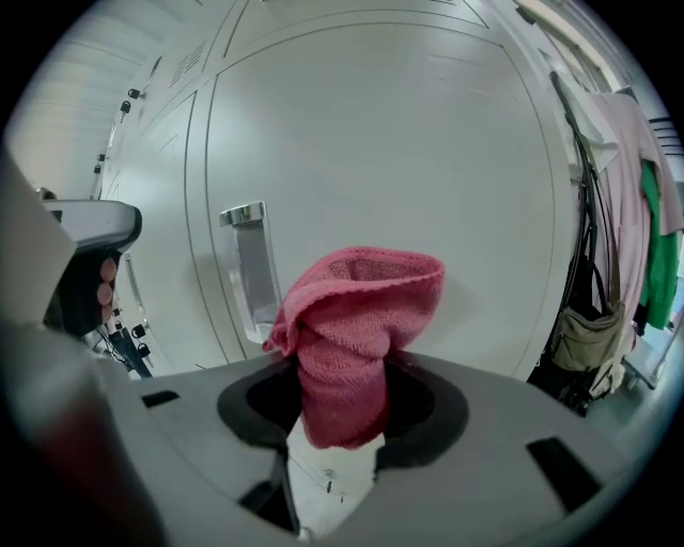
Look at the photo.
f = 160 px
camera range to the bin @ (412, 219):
no bin visible
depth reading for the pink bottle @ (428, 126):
no pink bottle visible
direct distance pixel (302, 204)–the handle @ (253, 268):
0.055 metres
